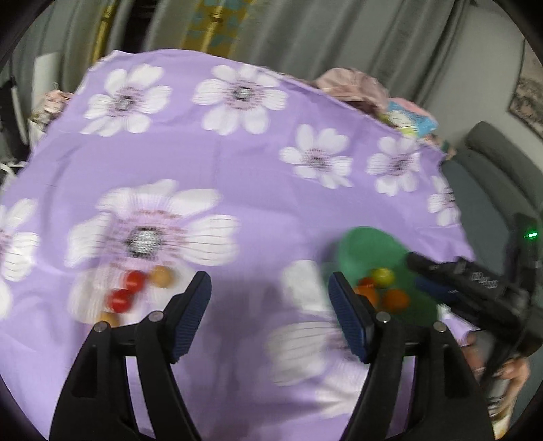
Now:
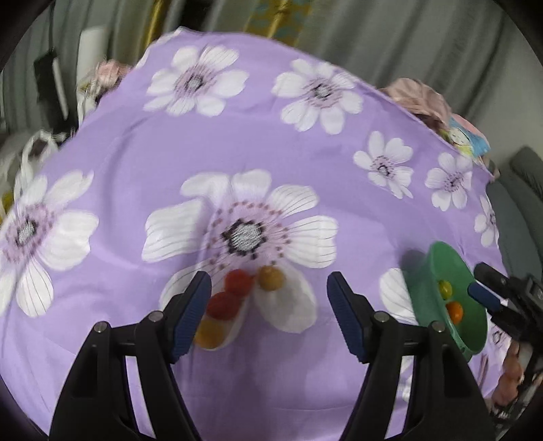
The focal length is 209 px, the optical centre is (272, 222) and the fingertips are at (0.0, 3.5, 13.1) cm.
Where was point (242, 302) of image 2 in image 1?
[136, 298]
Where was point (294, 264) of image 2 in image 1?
[189, 263]
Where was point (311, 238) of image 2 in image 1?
[209, 238]
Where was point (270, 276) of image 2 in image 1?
[161, 274]
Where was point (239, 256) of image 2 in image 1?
[136, 258]
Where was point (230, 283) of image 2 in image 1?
[123, 281]
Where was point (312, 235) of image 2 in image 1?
[209, 235]
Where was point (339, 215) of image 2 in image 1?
[244, 212]
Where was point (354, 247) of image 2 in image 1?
[257, 242]
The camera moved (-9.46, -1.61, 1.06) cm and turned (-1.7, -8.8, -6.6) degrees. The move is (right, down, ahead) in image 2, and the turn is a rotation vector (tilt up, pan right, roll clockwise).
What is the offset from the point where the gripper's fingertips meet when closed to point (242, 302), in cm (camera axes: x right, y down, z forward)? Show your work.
Match in image 1: (136, 298)
Lens distortion: too large to triangulate
Depth ≈ 19.3 cm
Right of the camera ≈ -2.9 cm
Down from the camera ≈ 7.9 cm
From the fingertips = (right, down, depth) − fingertips = (-2.9, 7.9, 19.3) − (0.0, 3.5, 13.1) = (-2.9, 4.4, 6.2) cm
Would closing now pinch that exact spot? no
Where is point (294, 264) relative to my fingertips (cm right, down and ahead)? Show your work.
Match in image 1: (189, 263)
Lens distortion: too large to triangulate
Depth ≈ 24.0 cm
Right of the camera = (x − centre x) × depth ÷ focal length = (294 − 272) × 24.0 ÷ 209 = 2.5 cm
Down from the camera = (y − centre y) × depth ÷ focal length = (264 − 222) × 24.0 ÷ 209 = 4.8 cm
From the fingertips = (right, down, depth) − fingertips = (2.5, 4.8, 24.0) − (0.0, 3.5, 13.1) = (2.5, 1.3, 10.9) cm
Would closing now pinch that exact spot? no
